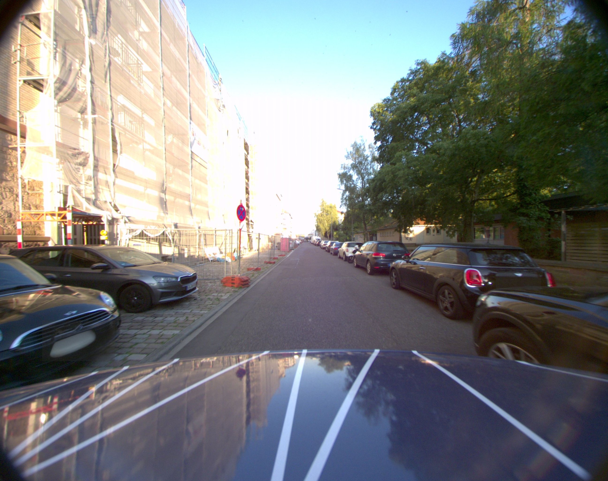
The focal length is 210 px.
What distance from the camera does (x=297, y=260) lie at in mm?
17993

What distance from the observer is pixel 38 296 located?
3.03m

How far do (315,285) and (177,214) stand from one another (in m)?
12.0

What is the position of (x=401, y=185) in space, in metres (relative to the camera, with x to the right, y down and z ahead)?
(5.45, -3.21, 12.04)

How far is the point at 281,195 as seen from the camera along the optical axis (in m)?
75.1

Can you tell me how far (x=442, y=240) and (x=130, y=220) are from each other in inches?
1475

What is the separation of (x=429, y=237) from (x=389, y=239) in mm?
6704

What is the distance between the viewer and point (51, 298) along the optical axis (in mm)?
3095

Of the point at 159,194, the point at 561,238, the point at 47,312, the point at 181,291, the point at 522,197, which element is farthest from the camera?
the point at 159,194

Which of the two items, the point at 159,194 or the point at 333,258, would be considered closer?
the point at 159,194

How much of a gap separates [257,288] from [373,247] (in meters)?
5.10

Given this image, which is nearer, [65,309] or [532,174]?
[65,309]

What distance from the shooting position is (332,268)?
12.1 metres

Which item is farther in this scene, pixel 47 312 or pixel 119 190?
pixel 119 190

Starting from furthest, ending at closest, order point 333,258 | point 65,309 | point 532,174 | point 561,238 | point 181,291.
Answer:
1. point 333,258
2. point 561,238
3. point 532,174
4. point 181,291
5. point 65,309

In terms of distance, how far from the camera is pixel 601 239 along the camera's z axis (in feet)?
23.1

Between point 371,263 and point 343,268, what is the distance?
3805 millimetres

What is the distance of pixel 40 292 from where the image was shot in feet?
10.2

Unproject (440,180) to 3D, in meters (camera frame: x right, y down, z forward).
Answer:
(8.04, -3.70, 12.66)

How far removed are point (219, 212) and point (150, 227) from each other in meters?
7.01

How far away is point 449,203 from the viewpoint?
1231 centimetres

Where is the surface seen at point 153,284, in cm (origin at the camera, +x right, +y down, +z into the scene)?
(-325, 89, 457)

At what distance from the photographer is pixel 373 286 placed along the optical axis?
292 inches
